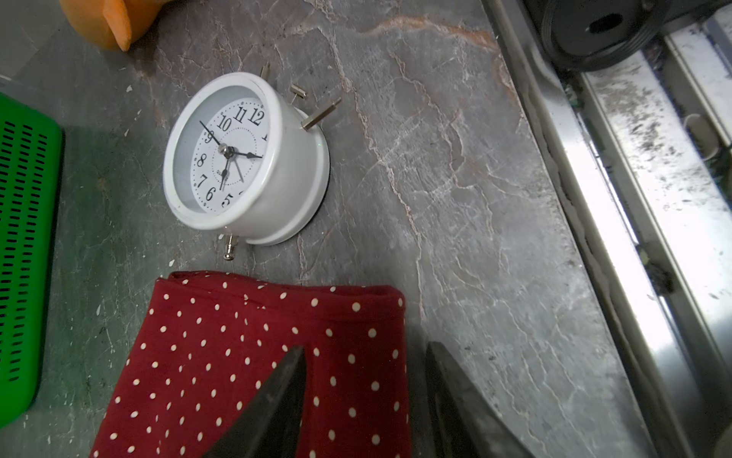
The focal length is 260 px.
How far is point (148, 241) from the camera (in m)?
0.221
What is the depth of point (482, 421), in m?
0.060
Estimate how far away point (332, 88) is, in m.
0.172
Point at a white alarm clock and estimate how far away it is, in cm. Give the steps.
Pixel: (248, 161)
Edges: (169, 136), (328, 179)
Size in pixels = √((328 − 169)² + (179 − 136)²) = 165 px
Physical size ≈ 9.4 cm
Depth = focal length × physical size / size in pixels = 260 × 9.4 / 165 = 14.8 cm
